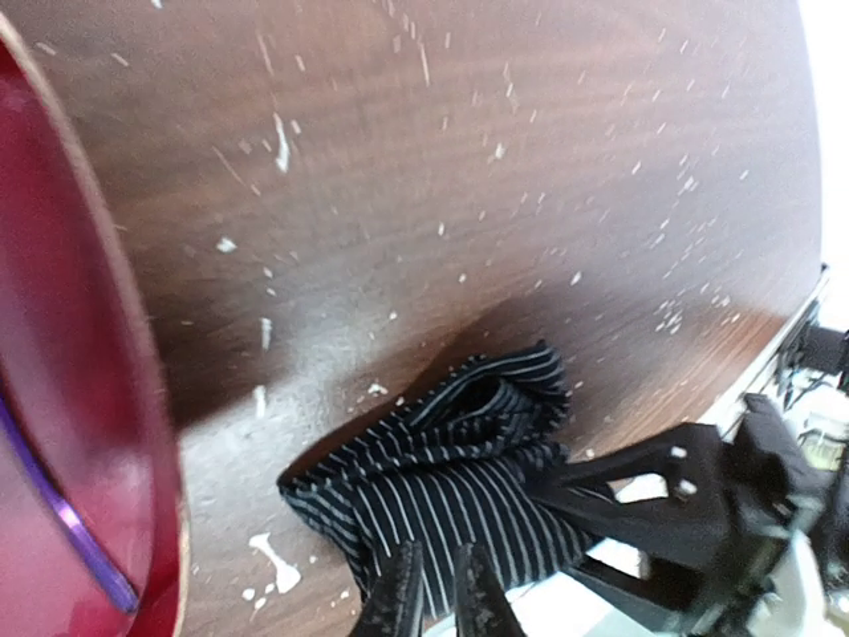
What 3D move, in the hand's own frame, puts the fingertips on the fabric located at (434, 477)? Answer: Left 0.3 centimeters; down 2.0 centimeters; forward 5.0 centimeters.
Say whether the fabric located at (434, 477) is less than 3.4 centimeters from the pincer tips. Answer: No.
